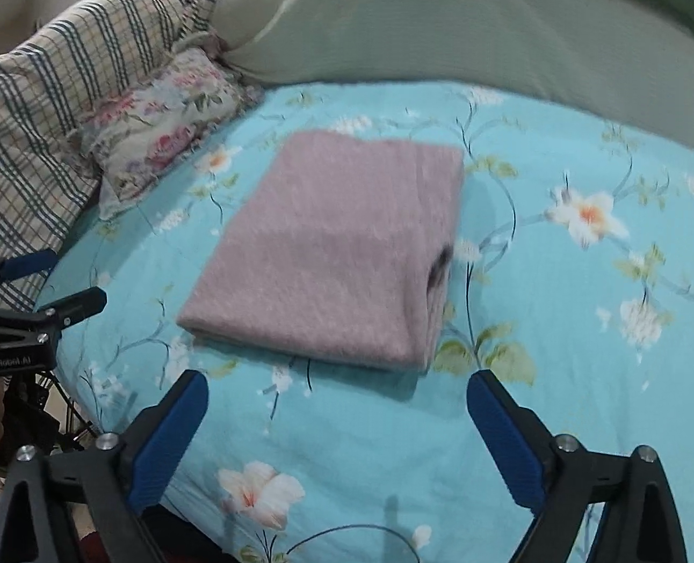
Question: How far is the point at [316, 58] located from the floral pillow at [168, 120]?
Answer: 328 millimeters.

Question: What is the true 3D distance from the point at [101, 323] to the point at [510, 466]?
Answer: 424 millimeters.

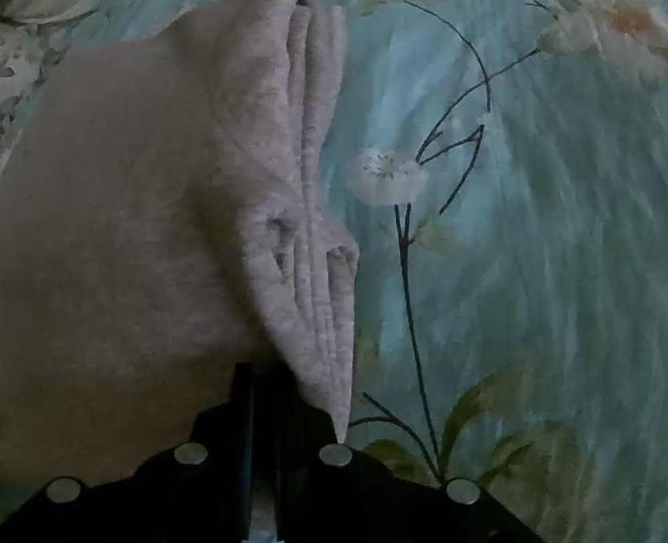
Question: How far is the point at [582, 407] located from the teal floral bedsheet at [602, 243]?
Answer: 53 millimeters.

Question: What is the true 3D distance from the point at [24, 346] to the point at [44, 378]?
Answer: 21 millimeters.

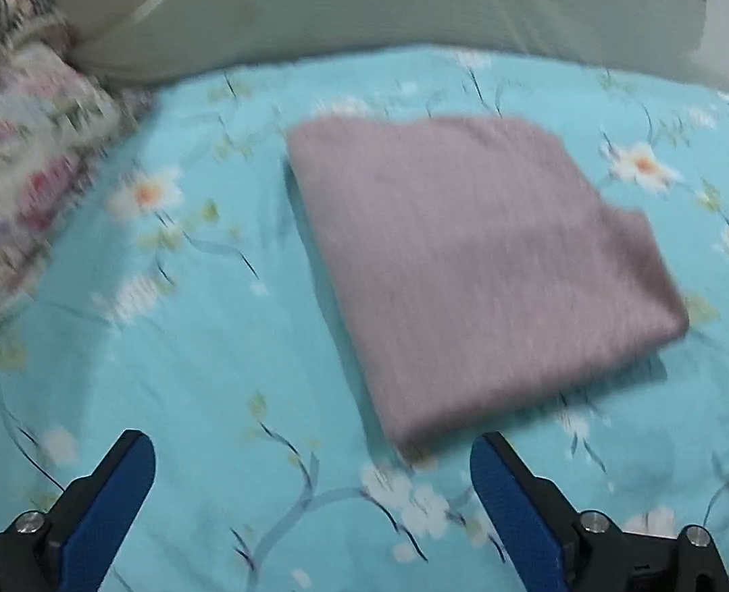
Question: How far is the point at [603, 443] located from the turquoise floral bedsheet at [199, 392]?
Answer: 252 millimeters.

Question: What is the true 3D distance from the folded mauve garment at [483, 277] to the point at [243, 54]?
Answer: 513 millimeters.

